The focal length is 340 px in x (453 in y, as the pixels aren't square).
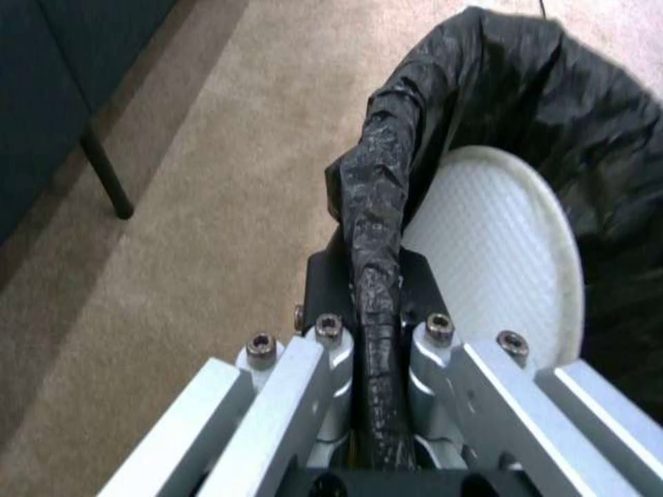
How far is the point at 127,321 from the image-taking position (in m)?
0.529

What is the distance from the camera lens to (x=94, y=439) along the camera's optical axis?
462 millimetres

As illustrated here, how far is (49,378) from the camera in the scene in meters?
0.483

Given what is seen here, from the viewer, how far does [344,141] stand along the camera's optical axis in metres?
0.744

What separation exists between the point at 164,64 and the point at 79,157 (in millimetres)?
244

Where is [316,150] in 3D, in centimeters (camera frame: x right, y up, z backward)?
(-2.9, 15.8, -72.4)

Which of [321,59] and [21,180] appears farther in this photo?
[321,59]

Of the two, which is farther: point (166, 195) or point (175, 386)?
point (166, 195)

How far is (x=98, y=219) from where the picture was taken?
0.589 metres

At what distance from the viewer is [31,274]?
1.758ft

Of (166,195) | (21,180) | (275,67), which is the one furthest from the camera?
(275,67)

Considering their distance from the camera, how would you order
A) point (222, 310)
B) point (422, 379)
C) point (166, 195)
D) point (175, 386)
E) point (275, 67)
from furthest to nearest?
1. point (275, 67)
2. point (166, 195)
3. point (222, 310)
4. point (175, 386)
5. point (422, 379)

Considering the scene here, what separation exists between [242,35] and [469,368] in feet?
2.965

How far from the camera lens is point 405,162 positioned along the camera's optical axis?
123 millimetres

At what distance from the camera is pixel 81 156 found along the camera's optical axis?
63.5cm

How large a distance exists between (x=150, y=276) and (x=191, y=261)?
0.067 meters

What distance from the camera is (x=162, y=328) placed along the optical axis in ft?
1.750

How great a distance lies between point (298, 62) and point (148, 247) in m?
0.481

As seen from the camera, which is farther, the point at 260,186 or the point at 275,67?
the point at 275,67

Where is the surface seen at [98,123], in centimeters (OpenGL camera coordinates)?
(-46.4, 18.8, -67.0)

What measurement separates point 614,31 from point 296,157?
1153 millimetres

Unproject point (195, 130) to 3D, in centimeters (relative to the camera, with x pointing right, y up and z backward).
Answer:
(-28.0, 18.4, -69.9)

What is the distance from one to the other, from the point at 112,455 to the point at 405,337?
1.708 ft
